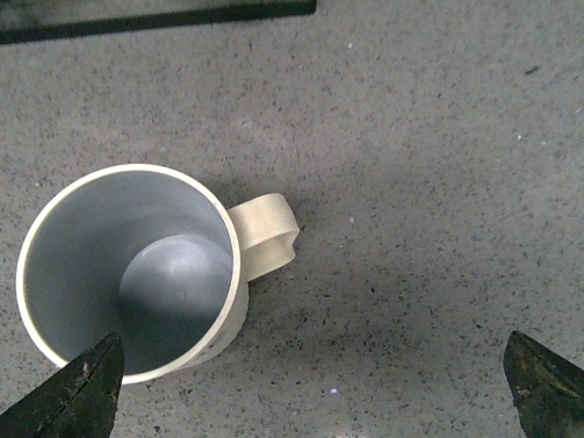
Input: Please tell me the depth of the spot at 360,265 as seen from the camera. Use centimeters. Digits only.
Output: 26.2
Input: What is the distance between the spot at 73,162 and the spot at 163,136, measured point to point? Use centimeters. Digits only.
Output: 5.7
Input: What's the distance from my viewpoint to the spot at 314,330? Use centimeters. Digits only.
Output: 25.1
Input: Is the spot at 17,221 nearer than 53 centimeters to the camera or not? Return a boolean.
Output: True
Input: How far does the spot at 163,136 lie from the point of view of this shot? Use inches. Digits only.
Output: 11.2
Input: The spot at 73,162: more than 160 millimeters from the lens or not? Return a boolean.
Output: True
